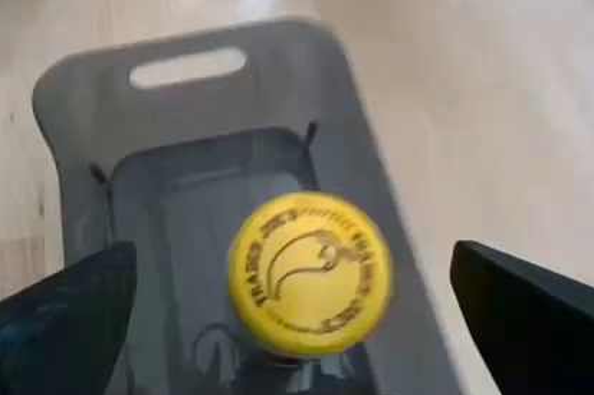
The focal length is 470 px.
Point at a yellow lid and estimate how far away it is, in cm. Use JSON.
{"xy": [311, 282], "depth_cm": 13.3}
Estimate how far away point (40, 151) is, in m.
0.284
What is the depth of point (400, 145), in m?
0.278
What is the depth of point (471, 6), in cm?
31.7
